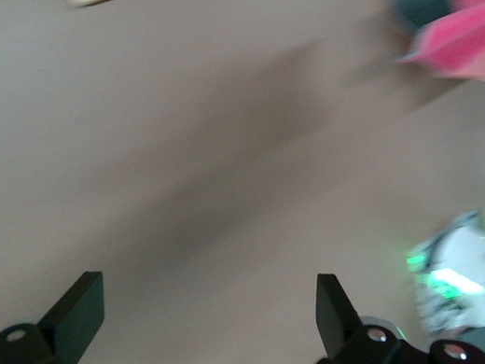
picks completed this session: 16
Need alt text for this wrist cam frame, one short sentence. A robot gripper's view of a mostly bare, pale surface with blurry objects near the right edge.
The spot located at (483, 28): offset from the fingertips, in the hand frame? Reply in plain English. Roughly 25 cm to the right, 16 cm up and 20 cm forward.
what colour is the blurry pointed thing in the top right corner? Bright pink
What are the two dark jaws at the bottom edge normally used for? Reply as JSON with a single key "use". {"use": "gripping and holding objects"}
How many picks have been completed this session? 16 picks have been completed this session.
